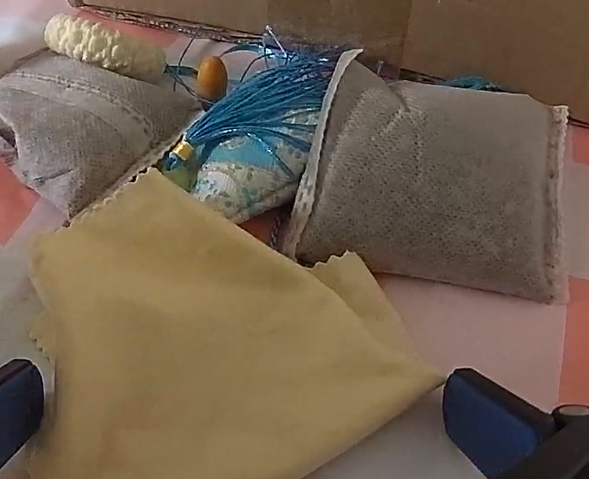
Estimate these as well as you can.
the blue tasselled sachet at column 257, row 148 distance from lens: 0.183 metres
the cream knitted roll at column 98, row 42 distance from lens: 0.197 metres
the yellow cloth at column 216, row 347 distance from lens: 0.136 metres
